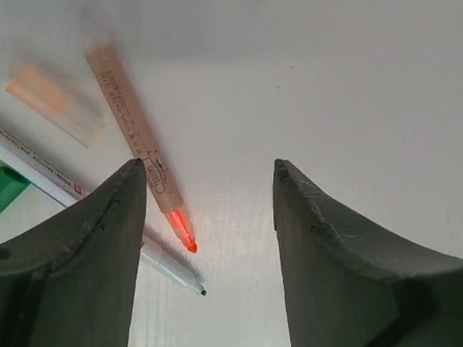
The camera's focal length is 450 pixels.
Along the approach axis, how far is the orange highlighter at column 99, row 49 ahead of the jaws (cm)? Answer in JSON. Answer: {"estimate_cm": 5.1}
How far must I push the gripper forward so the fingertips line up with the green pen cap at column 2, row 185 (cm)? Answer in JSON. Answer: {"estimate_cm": 1.1}
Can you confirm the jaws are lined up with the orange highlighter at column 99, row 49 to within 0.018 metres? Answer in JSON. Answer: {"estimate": false}
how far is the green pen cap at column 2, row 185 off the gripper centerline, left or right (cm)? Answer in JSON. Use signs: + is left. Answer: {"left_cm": 8.4}
